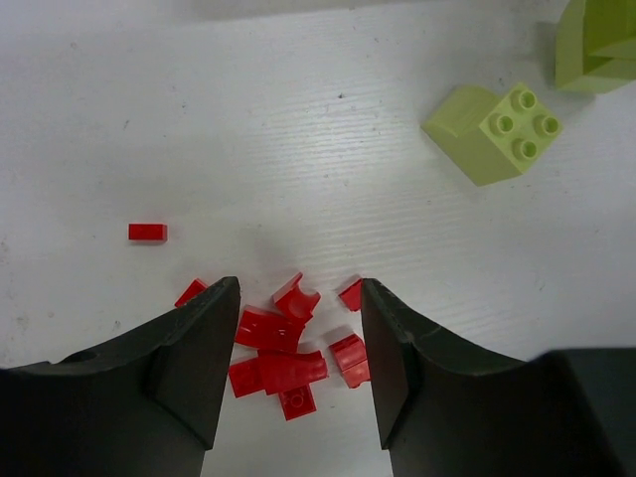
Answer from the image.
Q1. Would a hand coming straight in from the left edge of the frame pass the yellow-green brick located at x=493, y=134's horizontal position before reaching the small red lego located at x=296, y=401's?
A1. no

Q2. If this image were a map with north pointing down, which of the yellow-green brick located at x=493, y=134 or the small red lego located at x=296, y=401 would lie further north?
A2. the small red lego

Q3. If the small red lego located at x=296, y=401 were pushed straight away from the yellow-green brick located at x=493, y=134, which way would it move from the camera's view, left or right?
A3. left

